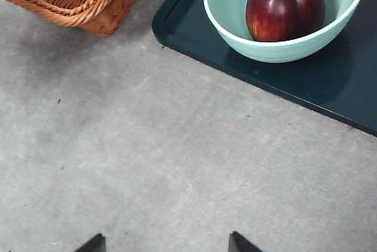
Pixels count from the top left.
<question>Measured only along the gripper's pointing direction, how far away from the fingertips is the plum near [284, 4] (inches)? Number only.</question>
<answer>7.7</answer>
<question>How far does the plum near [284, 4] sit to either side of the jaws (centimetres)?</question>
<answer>right 8.8</answer>
